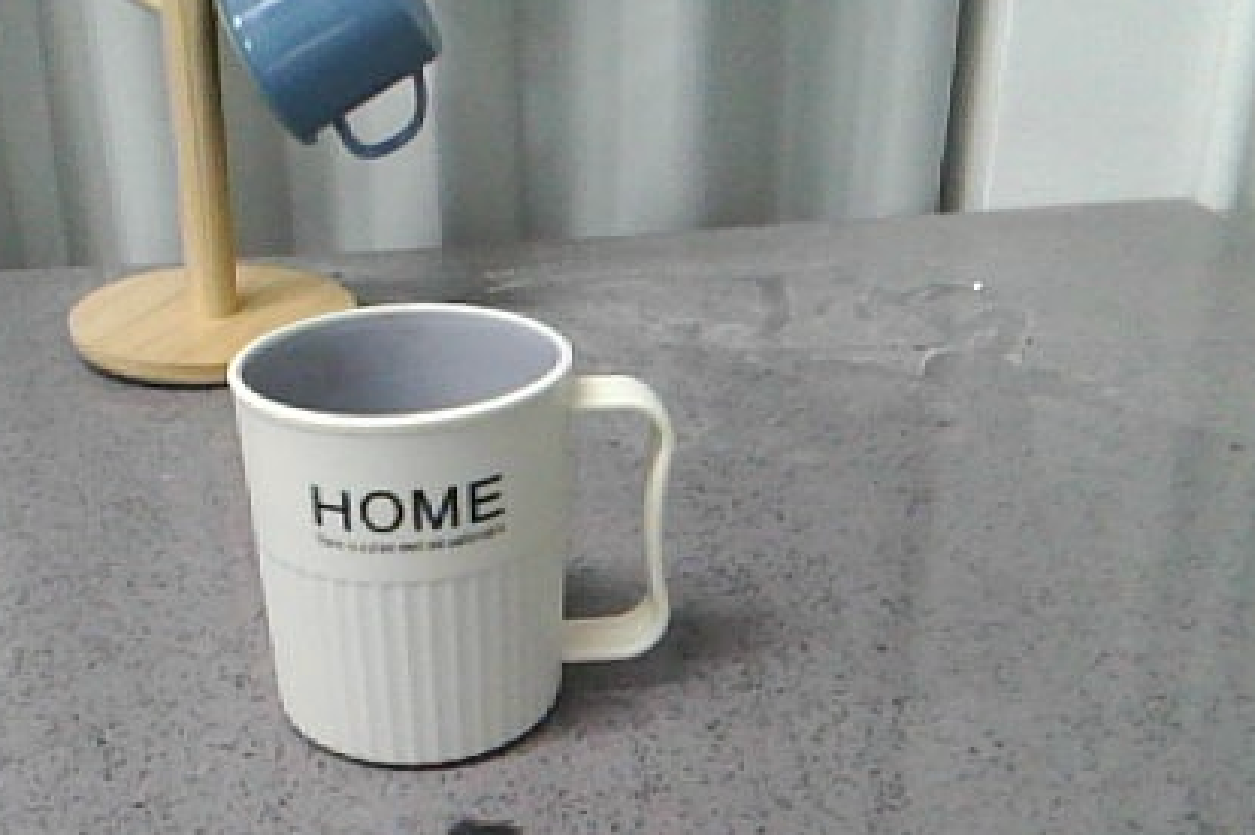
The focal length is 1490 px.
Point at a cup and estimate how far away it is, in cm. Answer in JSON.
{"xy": [403, 428], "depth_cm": 32.7}
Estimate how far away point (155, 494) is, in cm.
52.4
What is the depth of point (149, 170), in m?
0.77
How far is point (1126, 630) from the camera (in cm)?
41.9
